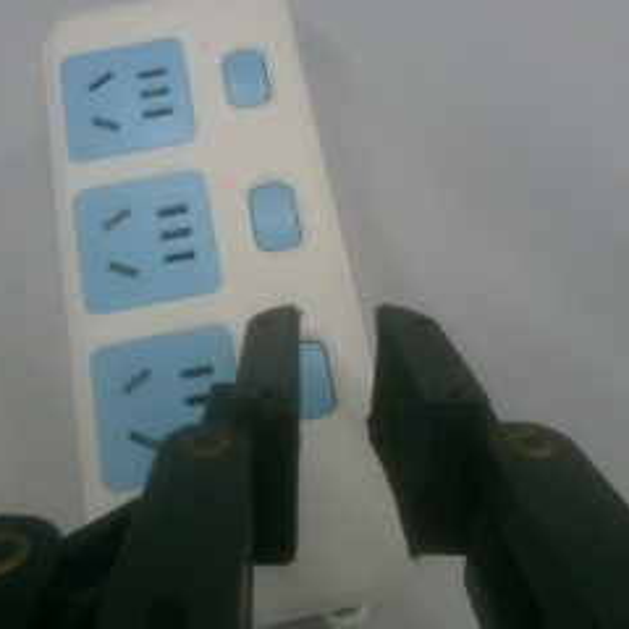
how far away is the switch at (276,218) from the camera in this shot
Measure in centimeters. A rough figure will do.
~14 cm
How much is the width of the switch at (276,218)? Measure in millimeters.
~12 mm
